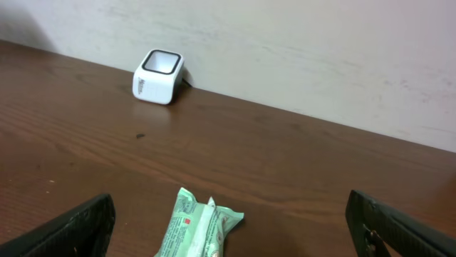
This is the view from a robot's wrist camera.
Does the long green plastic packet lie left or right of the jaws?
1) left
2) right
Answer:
1
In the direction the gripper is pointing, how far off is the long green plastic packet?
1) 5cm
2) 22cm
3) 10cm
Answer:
3
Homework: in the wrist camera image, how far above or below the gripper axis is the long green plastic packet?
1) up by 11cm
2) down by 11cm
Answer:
2
